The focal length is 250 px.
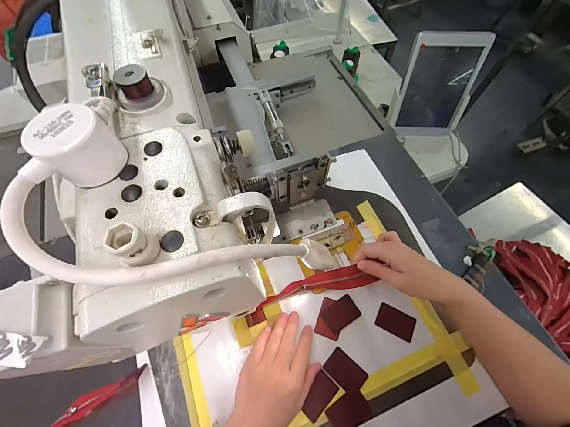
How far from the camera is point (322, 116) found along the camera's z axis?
57.1 centimetres

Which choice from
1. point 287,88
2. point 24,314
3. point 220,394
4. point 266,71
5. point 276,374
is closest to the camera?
point 24,314

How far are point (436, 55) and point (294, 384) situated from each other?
63.8cm

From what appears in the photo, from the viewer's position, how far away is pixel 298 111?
57.6cm

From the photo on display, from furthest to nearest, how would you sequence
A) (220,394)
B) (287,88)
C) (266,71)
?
(266,71) → (287,88) → (220,394)

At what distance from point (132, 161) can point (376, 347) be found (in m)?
0.365

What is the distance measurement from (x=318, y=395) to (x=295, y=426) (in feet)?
0.154

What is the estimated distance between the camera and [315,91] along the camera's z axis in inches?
23.80

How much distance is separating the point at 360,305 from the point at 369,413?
130mm

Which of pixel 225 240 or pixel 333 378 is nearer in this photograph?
pixel 225 240

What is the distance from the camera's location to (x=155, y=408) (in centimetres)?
32.2

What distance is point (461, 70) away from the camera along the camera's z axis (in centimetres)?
53.4

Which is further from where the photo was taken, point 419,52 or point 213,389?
point 419,52

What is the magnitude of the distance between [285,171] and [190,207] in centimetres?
21.4

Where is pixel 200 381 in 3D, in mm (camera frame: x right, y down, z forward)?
(-111, 223, 334)

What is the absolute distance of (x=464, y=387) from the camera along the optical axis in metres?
0.330

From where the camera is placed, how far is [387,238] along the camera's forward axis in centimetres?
37.4

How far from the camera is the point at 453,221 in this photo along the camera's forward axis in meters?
0.441

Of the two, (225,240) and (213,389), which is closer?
(225,240)

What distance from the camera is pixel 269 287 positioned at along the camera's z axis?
0.387 meters

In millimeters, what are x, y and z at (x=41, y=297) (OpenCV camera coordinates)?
(-141, 49, 146)

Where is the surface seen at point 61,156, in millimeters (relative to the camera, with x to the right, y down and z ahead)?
(-126, -32, 142)

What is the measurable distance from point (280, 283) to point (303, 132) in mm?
333
